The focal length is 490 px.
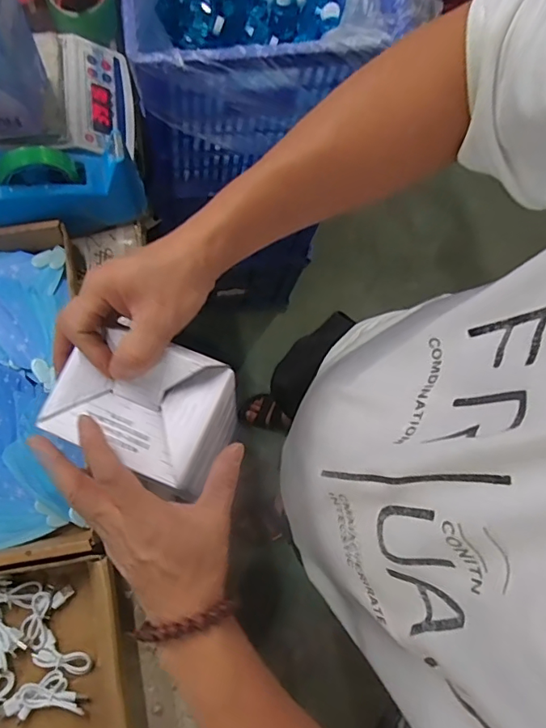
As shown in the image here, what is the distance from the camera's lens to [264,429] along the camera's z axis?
1.345 metres

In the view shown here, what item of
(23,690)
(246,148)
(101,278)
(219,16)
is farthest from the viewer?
(219,16)

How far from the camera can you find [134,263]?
295 millimetres

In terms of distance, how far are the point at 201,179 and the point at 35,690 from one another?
77.8cm

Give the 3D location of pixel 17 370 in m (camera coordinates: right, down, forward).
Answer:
(-0.289, 0.009, 0.511)

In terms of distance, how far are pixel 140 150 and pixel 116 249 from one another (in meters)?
0.239

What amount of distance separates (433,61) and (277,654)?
145.4 cm

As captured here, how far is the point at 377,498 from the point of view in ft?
0.967

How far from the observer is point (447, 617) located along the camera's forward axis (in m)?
0.269

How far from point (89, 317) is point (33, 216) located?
0.345 metres

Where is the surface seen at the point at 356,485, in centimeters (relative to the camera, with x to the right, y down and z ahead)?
(4.7, 7.5, 30.6)

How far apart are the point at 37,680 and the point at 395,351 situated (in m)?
0.476

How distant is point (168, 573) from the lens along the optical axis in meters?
0.285

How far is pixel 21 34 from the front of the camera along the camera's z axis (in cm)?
50.9

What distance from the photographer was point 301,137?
316 mm

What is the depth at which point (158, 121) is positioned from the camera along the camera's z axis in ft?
2.267

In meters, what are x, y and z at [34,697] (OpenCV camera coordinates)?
(-0.245, 0.343, 0.454)

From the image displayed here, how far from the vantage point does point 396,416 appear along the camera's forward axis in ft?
0.996

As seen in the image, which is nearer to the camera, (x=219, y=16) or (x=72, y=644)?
(x=72, y=644)

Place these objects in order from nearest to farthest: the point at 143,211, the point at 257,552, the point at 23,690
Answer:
1. the point at 23,690
2. the point at 143,211
3. the point at 257,552

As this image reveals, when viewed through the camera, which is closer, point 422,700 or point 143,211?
point 422,700

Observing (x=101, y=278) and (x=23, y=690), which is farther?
(x=23, y=690)

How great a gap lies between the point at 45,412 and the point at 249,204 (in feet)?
0.617
